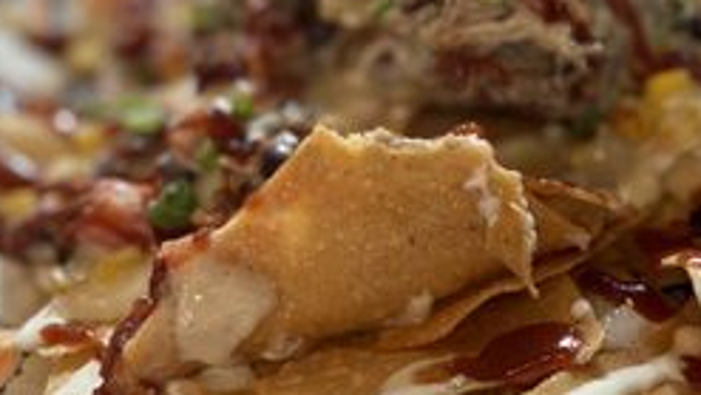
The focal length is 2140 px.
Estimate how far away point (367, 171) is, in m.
0.394
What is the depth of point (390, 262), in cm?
40.0
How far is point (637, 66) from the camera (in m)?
0.463
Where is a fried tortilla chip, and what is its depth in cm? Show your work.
Position in the image: (341, 251)
Opposite edges: (126, 350), (520, 183)
Size in the image = √((520 − 126)² + (350 − 183)²) = 428 px
Actual size ≈ 7.9 cm
Depth = focal length × actual size ÷ size in the image = 2140 × 7.9 ÷ 428 = 39.5 cm
